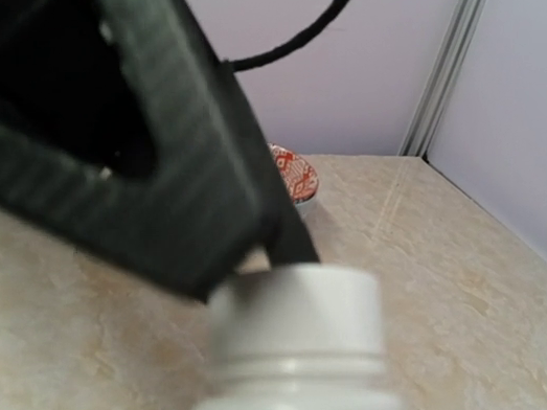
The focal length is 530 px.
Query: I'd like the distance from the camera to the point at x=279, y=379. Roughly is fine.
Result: 7 centimeters.
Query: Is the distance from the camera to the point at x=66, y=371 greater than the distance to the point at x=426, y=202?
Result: No.
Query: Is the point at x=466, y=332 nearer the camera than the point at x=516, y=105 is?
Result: Yes.
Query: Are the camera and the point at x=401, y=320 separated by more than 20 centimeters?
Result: Yes.
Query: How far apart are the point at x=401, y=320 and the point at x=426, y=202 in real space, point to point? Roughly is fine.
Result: Somewhere around 28 centimeters.
